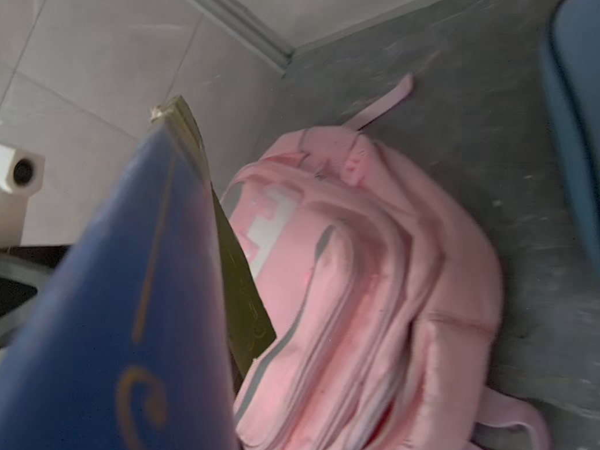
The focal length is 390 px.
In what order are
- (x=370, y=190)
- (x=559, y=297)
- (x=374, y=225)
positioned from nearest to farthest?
(x=559, y=297)
(x=374, y=225)
(x=370, y=190)

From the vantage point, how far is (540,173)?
353 millimetres

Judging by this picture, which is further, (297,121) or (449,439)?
(297,121)

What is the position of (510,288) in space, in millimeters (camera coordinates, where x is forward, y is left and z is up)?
(336, -148, -45)

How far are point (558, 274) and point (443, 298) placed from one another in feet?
0.244

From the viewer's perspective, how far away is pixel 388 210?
0.381 metres

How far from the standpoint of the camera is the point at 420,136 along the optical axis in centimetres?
45.5

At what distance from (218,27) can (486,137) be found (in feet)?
1.804

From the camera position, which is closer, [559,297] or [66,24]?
[559,297]

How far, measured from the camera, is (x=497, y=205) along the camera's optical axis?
367 mm

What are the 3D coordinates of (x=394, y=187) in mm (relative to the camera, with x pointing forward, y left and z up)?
(395, -81, 33)

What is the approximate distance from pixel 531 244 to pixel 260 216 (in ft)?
0.881

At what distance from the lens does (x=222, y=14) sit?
0.727 m

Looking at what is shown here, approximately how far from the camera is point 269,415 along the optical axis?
0.348m

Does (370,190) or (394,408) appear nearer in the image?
(394,408)

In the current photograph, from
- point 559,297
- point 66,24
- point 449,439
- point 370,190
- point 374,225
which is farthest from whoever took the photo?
point 66,24

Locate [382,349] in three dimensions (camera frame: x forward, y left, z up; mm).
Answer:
(313, -57, -87)

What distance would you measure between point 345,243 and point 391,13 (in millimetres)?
368

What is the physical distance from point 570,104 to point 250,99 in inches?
23.01

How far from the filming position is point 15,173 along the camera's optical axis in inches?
9.75

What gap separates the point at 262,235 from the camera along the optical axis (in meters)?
0.477

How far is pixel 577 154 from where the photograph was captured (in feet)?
0.999

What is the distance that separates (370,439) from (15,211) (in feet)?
1.002
